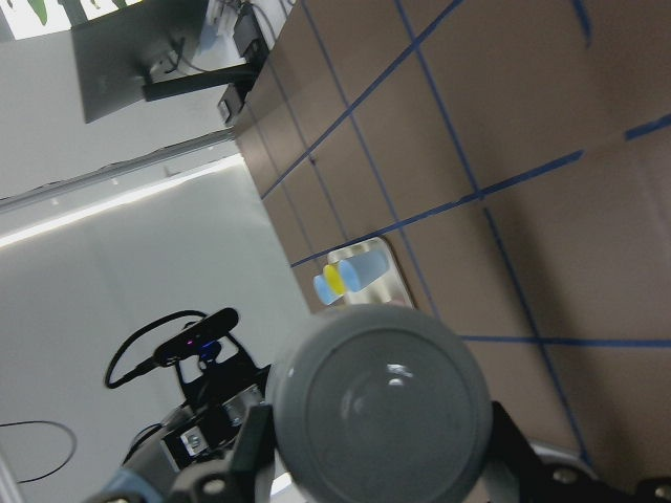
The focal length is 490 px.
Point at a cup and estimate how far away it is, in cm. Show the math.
Pixel: (360, 269)
Edges: (342, 278), (387, 263)
Apparent size = √((387 - 342)² + (278 - 263)²) = 47 px
Physical size ≈ 8.9 cm
Distance = focal length · physical size / apparent size = 490 · 8.9 / 47 = 92.8 cm
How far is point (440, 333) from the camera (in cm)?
14.3
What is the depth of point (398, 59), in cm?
69.3
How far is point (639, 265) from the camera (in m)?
0.516
